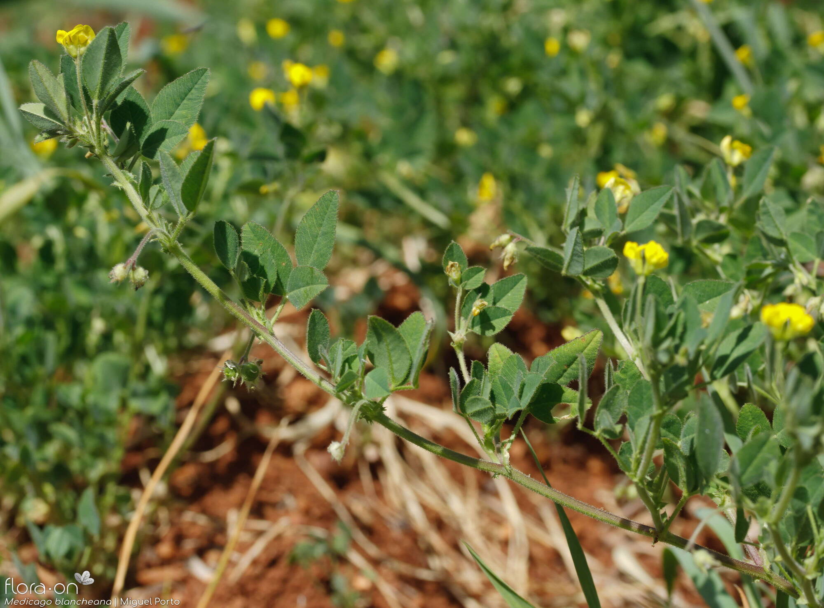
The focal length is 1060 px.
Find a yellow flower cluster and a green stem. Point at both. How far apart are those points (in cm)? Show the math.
Yellow flower cluster: pixel (786, 320), depth ≈ 19.0 cm
Green stem: pixel (427, 442), depth ≈ 20.7 cm
Difference in the image plane ≈ 6.9 cm
Depth difference = 20.7 − 19.0 = 1.7 cm
Straight-line distance = √(difference in the image plane² + depth difference²) = √(6.9² + 1.7²) = 7.1 cm
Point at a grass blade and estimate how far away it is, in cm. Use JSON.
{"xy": [572, 542], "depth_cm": 22.4}
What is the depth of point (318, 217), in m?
0.221
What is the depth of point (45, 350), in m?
0.315
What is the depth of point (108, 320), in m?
0.330
